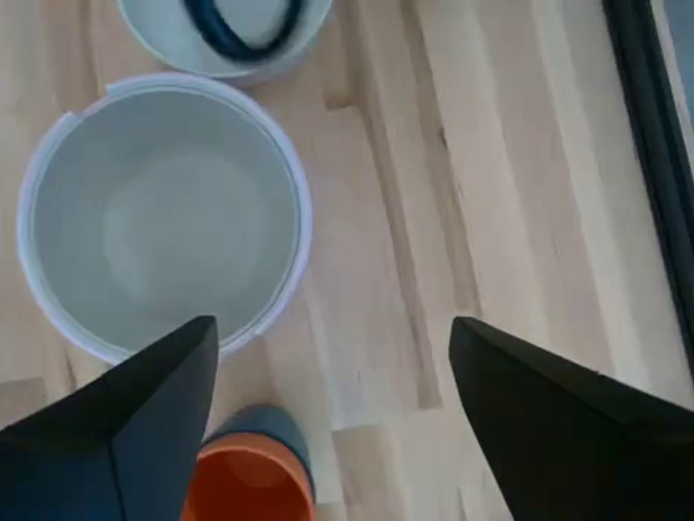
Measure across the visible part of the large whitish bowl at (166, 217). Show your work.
Physical size ≈ 18.4 cm
Opposite edges: (15, 231), (310, 201)
Size in the image = √((310 − 15)² + (231 − 201)²) = 297 px
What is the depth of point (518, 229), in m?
0.36
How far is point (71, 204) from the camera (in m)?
0.32
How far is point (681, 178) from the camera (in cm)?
34.7
